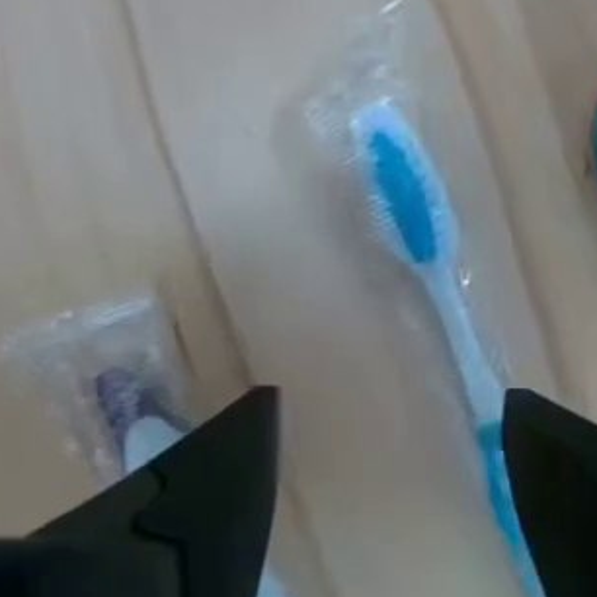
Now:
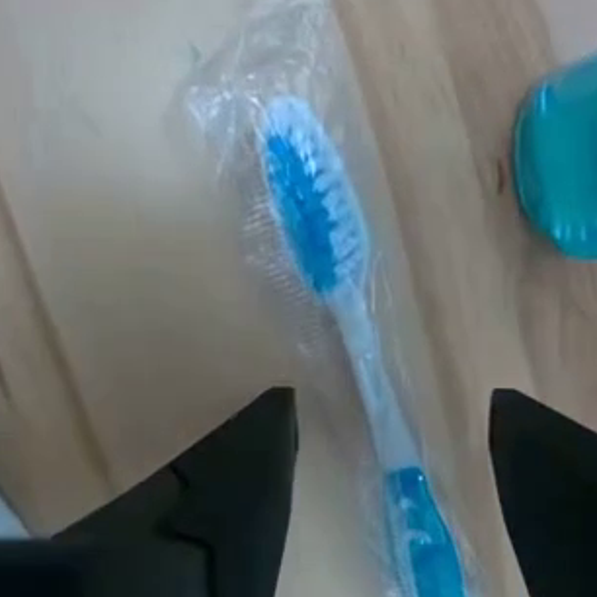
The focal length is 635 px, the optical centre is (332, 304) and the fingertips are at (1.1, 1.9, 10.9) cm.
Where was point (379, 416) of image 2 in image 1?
[471, 375]
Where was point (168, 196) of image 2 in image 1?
[295, 187]
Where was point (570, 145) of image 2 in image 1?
out of view
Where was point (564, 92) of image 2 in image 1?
out of view
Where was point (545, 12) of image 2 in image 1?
out of view
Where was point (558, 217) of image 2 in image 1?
out of view
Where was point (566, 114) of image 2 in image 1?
out of view
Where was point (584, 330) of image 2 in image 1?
out of view
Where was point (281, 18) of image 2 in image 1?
[373, 37]
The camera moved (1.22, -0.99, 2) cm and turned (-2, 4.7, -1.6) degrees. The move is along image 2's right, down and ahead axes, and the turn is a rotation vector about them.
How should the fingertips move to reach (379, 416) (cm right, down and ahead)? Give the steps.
In image 1: (471, 375)
Lens distortion: small
With the camera's turn undone = (471, 375) rotated by (2, -4.7, 1.6) degrees = (415, 355)
Parallax in y = 355 - 416 = -61 px
Pixels from centre = 355 - 304 = 51 px
Depth = (focal length * move down - pixels from centre * move ahead) / parallax = (635 * (-0.99) - 51 * 2) / (-61) = (-628.65 - 102) / (-61) = -730.65 / (-61) = 12.0 cm
Right of the camera = (x - centre x) * depth / focal length = (379 - 332) * 12.0 / 635 = 0.9 cm
Down from the camera = (y - centre y) * depth / focal length = (416 - 304) * 12.0 / 635 = 2.1 cm
From the fingertips = (right, down, depth) - fingertips = (0.9, 2.1, 12.0) - (1.1, 1.9, 10.9) = (-0.2, 0.2, 1.1) cm
Between the fingers? maybe
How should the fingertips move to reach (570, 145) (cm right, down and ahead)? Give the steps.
In image 1: out of view, so can't triangulate
Depth ≈ 10.7 cm
Right of the camera = (x - centre x) * depth / focal length = (570 - 332) * 10.7 / 635 = 4.0 cm
Down from the camera = (y - centre y) * depth / focal length = (145 - 304) * 10.7 / 635 = -2.7 cm
From the fingertips = (right, down, depth) - fingertips = (4.0, -2.7, 10.7) - (1.1, 1.9, 10.9) = (2.9, -4.6, -0.2) cm
Between the fingers? no
